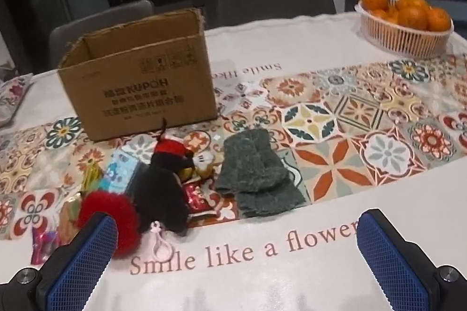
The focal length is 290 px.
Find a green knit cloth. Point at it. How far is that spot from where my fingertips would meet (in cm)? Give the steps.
Where the fingertips would meet: at (238, 208), depth ≈ 12.9 cm
Green knit cloth: at (254, 175), depth ≈ 33.5 cm
Forward = object depth - fingertip depth = 33.5 - 12.9 = 20.6 cm
Right of the fingertips ≈ 2.0 cm
Down from the fingertips ≈ 1.7 cm
Straight-line distance = √(forward² + right² + down²) = √(20.6² + 2.0² + 1.7²) = 20.8 cm
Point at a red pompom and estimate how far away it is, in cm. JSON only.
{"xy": [115, 204], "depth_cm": 30.1}
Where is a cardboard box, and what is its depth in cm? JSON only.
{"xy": [128, 77], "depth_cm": 40.2}
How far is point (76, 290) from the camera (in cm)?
7.3
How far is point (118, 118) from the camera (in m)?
0.446
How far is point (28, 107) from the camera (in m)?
0.613
